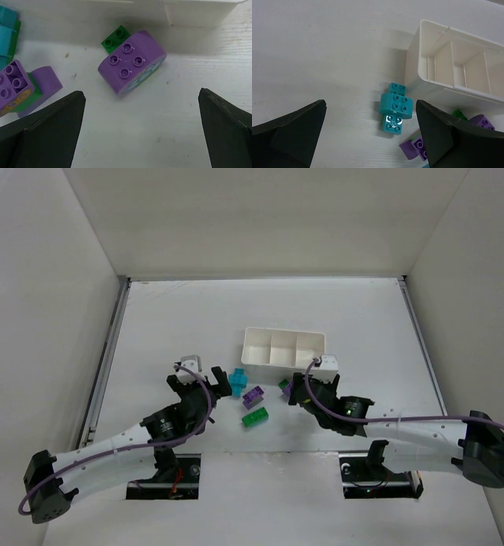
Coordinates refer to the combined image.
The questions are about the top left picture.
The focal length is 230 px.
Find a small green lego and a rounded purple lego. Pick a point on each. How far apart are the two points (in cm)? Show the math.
Small green lego: at (116, 38), depth ≈ 25.6 cm
Rounded purple lego: at (132, 63), depth ≈ 20.7 cm
Difference across the image ≈ 3.5 cm
Depth difference = 25.6 − 20.7 = 4.9 cm
Total distance = √(difference across the image² + depth difference²) = √(3.5² + 4.9²) = 6.0 cm
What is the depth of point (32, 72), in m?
0.256
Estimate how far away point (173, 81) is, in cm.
24.6
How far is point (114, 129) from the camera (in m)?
0.251
